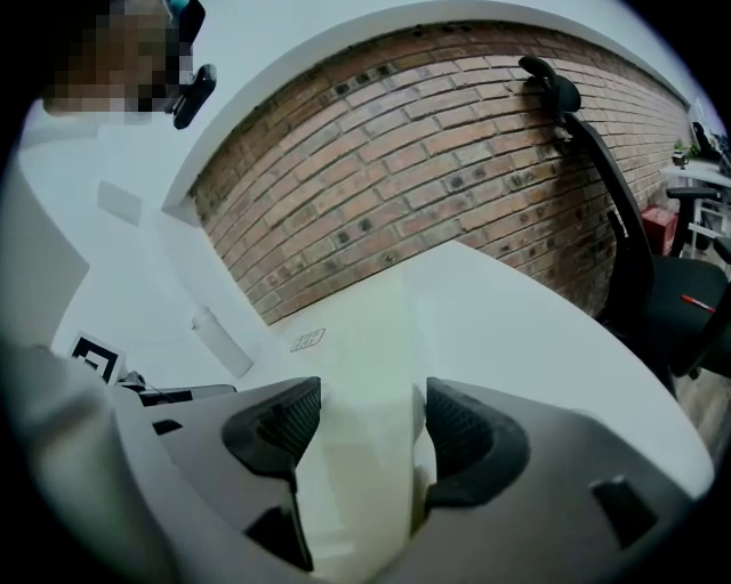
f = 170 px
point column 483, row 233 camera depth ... 18.4 in
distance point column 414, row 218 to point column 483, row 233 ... 9.0 in
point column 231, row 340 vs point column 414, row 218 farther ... point column 414, row 218
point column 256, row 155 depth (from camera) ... 17.2 in
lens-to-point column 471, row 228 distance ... 18.4 in
